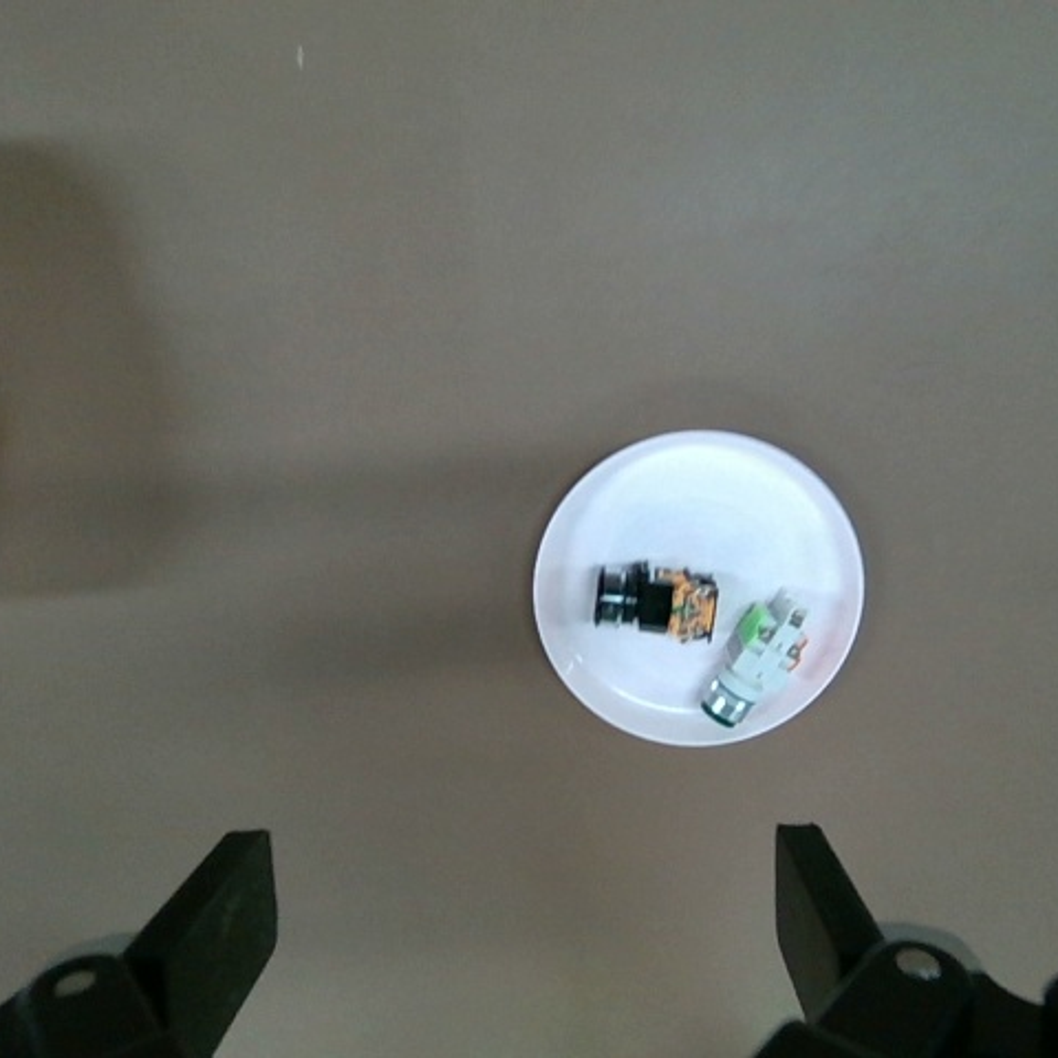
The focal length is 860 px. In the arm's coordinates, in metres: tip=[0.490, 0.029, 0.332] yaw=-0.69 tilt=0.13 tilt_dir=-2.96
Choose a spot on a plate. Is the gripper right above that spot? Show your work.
Plate: at (710, 501)
Where the gripper would land: (602, 515)
Offset right in the picture: about 0.060 m
Offset up in the picture: about 0.008 m
Picture right, in the arm's axes = (cos(yaw), sin(yaw)) = (cos(-0.69), sin(-0.69)) = (0.771, -0.637)
Picture up, in the arm's axes = (-sin(yaw), cos(yaw)) = (0.637, 0.771)
Move = offset right * picture right + offset up * picture up = 0.060 * (0.771, -0.637) + 0.008 * (0.637, 0.771) = (0.051, -0.032) m
Goal = tip + move = (0.490, 0.029) + (0.051, -0.032) = (0.541, -0.003) m
Length of the move = sqrt(0.051^2 + (-0.032)^2) = 0.060 m
Lined up (within 0.02 m)? 0.060 >= 0.02, so no
